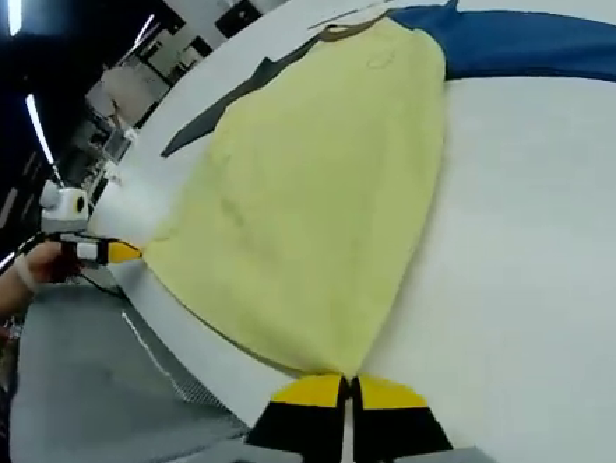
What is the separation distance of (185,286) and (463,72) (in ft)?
0.998

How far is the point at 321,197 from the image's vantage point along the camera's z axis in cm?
19.8

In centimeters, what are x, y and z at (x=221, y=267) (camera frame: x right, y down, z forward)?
(-7.1, 2.9, 23.1)

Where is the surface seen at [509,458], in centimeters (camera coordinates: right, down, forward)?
(7.5, 9.0, 6.9)

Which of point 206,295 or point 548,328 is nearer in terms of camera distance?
point 548,328

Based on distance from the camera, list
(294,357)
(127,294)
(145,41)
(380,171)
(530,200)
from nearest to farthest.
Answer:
(530,200)
(294,357)
(380,171)
(127,294)
(145,41)

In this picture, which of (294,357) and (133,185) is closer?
(294,357)

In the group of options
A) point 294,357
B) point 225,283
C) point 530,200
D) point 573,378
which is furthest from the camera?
point 225,283

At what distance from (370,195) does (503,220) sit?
8.0 cm

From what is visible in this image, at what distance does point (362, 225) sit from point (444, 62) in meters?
0.159

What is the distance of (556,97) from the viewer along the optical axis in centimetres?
12.6

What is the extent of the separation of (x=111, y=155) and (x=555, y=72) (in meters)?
5.320

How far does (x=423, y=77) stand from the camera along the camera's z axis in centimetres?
19.1

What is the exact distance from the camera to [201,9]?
2.319 metres

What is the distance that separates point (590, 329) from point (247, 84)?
21.92 inches

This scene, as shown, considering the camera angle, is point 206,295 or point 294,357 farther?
point 206,295

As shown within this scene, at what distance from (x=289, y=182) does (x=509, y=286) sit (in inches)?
6.66

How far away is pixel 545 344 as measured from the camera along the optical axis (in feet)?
0.275

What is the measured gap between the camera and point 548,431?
65 mm

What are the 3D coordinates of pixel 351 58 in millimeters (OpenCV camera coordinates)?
(41, -187, 275)

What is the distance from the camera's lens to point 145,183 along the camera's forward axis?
0.613 meters

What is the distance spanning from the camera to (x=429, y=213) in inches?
5.84

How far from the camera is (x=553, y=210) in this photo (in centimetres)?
10.5
